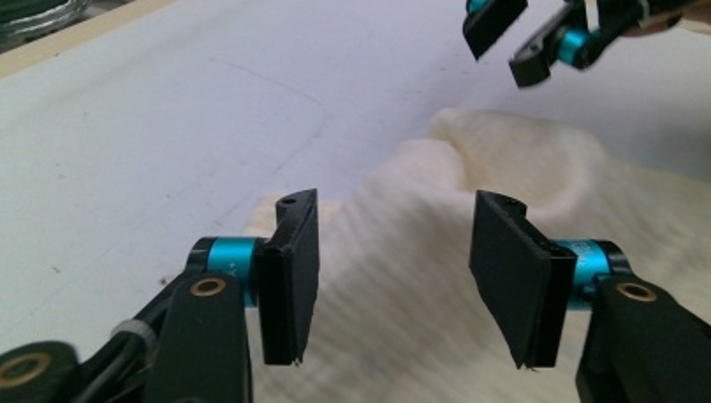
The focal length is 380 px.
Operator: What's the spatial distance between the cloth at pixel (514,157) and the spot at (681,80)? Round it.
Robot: 22 centimetres.
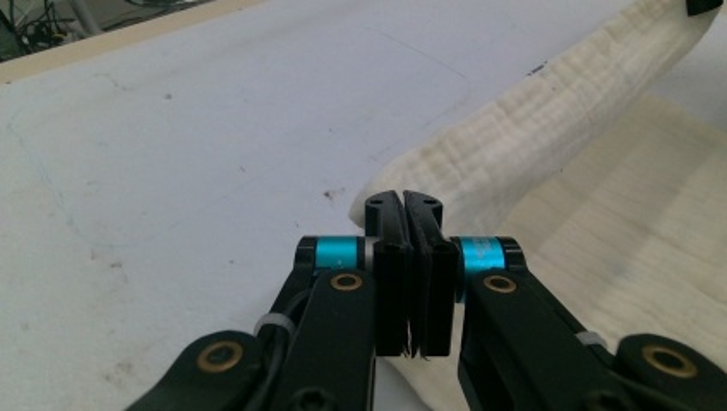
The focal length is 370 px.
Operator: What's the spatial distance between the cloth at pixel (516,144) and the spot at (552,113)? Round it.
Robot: 3 centimetres.
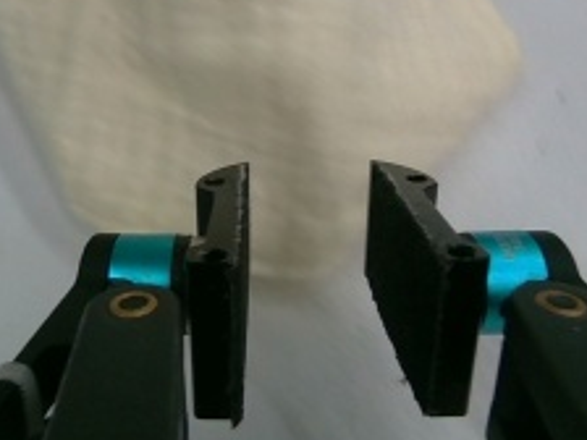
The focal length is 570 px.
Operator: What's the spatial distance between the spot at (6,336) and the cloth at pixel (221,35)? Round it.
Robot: 11 centimetres.
